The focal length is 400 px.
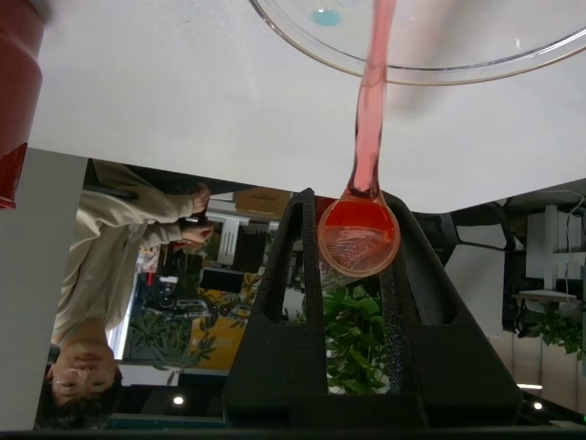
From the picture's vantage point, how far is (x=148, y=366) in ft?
11.967

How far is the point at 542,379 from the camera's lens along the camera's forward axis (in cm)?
367.3

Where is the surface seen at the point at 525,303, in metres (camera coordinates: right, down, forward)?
(1.878, 0.674, 3.073)

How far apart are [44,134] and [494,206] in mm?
2014

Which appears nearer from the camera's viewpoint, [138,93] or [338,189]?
[138,93]

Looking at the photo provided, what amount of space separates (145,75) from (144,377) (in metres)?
3.944

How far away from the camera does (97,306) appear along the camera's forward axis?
1.232m

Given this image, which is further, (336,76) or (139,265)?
(139,265)

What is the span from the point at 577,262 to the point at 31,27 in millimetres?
3449

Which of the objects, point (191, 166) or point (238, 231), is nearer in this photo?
point (191, 166)

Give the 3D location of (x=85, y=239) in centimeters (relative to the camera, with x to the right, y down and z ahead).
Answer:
(-58.1, 5.6, 113.5)

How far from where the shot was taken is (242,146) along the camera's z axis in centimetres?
34.7

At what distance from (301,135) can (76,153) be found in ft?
0.969

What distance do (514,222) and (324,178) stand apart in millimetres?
3305

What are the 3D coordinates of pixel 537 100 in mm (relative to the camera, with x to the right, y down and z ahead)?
(128, -62, 197)

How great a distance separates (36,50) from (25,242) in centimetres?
63.6

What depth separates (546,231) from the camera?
3015mm

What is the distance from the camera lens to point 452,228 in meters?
1.893

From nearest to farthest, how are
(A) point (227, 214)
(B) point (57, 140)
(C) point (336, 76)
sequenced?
(C) point (336, 76) < (B) point (57, 140) < (A) point (227, 214)

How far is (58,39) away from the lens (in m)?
0.213

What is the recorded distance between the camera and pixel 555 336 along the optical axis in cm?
282.1

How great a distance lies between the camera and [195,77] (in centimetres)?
23.2

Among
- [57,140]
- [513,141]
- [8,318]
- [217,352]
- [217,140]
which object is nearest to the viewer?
[513,141]
